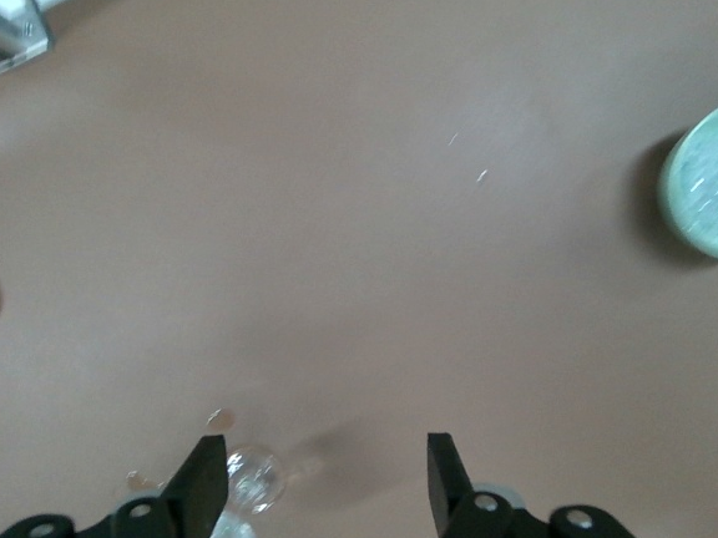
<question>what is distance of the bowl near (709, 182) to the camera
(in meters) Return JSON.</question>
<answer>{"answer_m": 0.440}</answer>
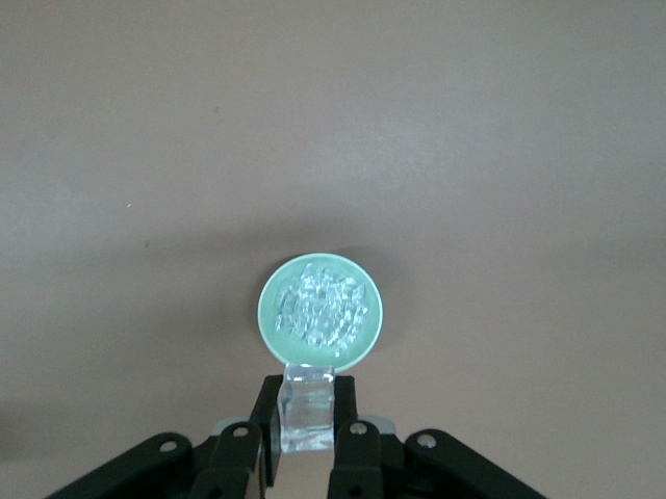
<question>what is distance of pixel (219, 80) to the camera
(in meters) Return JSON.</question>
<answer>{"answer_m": 0.445}</answer>
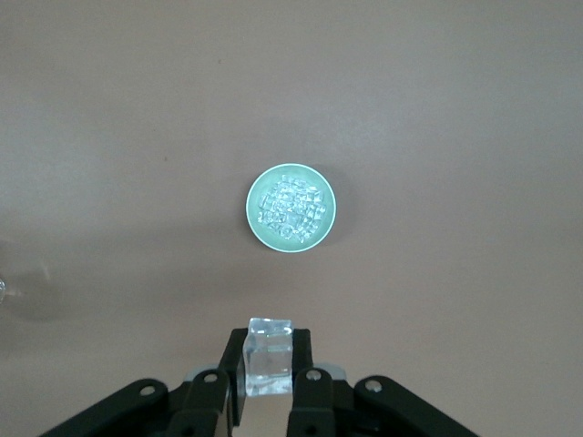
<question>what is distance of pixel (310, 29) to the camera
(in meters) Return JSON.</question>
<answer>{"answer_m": 0.541}</answer>
